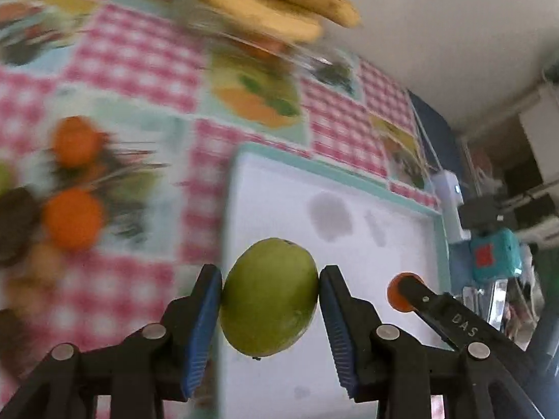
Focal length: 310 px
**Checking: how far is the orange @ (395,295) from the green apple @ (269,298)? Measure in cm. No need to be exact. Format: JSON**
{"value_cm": 18}

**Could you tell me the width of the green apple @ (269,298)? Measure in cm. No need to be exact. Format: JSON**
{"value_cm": 4}

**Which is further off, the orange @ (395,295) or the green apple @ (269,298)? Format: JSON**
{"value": "orange"}

